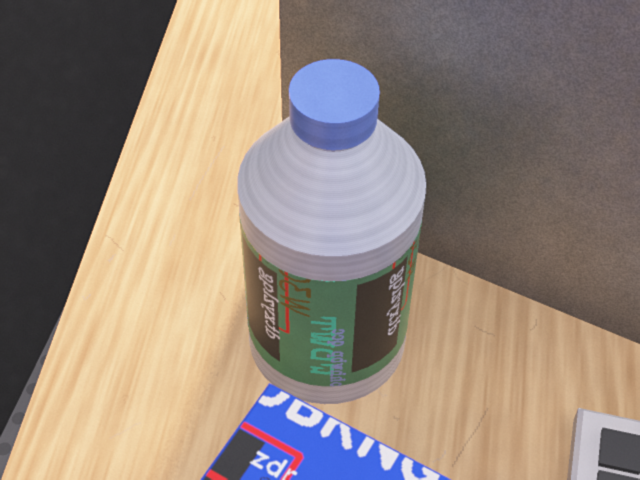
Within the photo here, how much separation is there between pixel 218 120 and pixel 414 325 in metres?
0.16

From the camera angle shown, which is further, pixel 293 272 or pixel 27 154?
pixel 27 154

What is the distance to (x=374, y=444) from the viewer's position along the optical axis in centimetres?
24.1

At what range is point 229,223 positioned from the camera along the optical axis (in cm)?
51.3

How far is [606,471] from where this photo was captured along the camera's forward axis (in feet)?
1.37

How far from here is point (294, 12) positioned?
1.403 feet

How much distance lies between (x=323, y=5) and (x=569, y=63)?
0.325 ft

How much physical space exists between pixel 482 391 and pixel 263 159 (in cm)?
15.1

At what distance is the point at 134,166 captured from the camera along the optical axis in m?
0.53

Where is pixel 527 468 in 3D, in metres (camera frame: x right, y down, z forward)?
(0.084, 0.093, 0.436)

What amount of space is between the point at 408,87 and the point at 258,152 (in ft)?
0.25

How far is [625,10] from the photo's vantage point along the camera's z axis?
0.35 metres

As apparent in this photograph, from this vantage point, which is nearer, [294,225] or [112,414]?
[294,225]

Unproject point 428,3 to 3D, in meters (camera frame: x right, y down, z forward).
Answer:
(0.040, -0.086, 0.391)

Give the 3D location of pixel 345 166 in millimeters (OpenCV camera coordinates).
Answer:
(9, -25, 362)

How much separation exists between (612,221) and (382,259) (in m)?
0.10

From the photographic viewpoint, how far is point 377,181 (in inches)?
14.52

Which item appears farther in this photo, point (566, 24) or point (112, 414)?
point (112, 414)

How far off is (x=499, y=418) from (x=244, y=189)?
15.3cm

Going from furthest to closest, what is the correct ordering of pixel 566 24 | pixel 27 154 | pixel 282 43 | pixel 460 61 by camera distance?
pixel 27 154
pixel 282 43
pixel 460 61
pixel 566 24

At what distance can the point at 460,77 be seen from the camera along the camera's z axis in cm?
41.0

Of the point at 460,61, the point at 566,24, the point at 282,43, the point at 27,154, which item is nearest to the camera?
the point at 566,24

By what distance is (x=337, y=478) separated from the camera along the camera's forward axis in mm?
236
